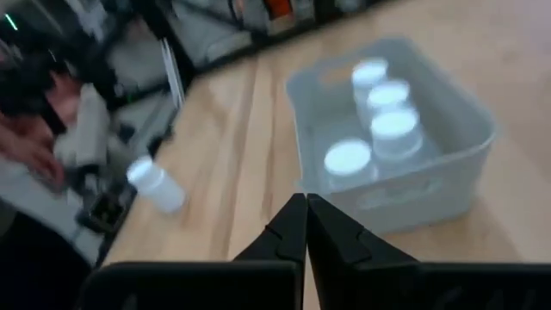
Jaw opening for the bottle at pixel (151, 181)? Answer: Around 3.9 centimeters across.
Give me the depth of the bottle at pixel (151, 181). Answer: Depth: 33.9 centimeters.
